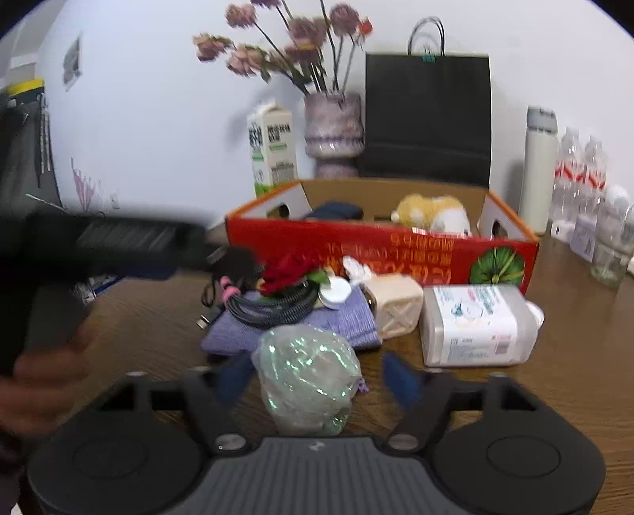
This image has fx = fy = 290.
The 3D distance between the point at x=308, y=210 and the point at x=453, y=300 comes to 34.9 cm.
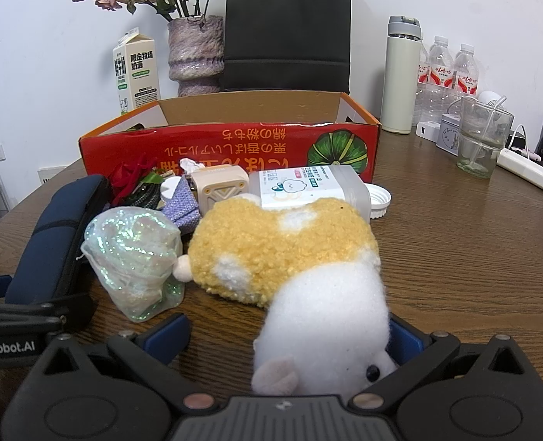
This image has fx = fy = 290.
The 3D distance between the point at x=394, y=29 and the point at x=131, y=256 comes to 53.0 cm.
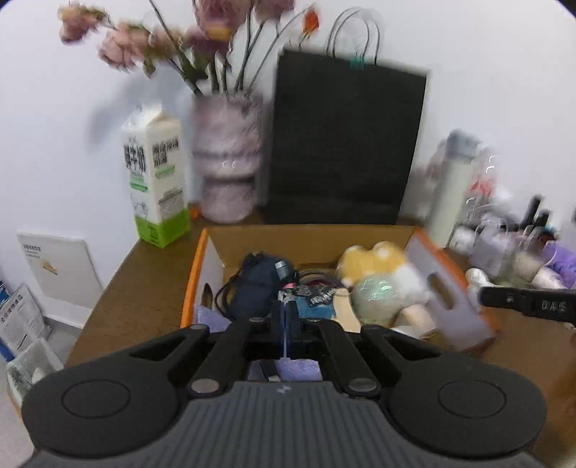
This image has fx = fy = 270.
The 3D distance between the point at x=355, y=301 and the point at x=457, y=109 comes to 49.6 cm.
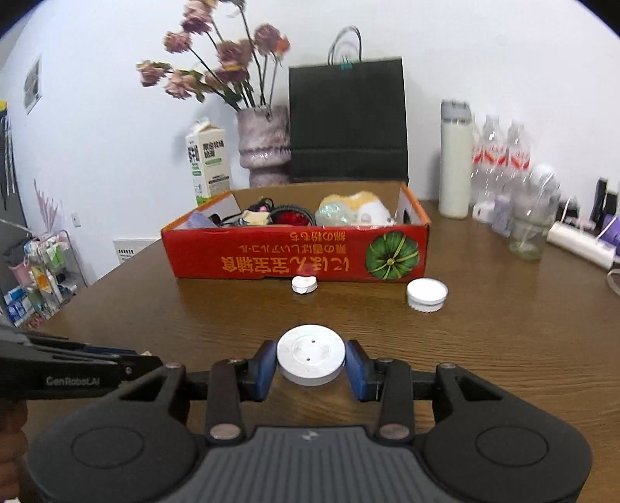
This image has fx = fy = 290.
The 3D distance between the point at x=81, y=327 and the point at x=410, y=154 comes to 71.5 cm.
